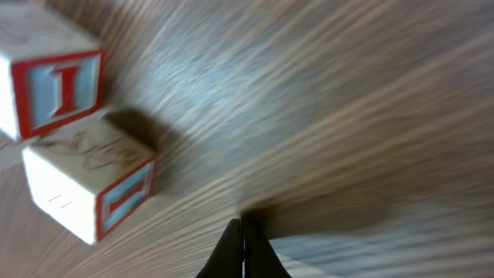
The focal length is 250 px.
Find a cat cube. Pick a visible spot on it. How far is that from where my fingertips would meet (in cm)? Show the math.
Where the fingertips would meet: pixel (244, 230), depth: about 9.5 cm
Cat cube: pixel (89, 165), depth: about 8.3 cm
Forward = object depth - fingertip depth = 8.3 - 9.5 = -1.2 cm
Right of the fingertips: about -5.1 cm
Down from the fingertips: about -2.6 cm
Total distance = sqrt(forward^2 + right^2 + down^2) = sqrt((-1.2)^2 + (-5.1)^2 + (-2.6)^2) = 5.8 cm
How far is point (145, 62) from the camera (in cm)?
8.2
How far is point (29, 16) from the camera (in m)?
0.08
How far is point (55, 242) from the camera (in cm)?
19.3
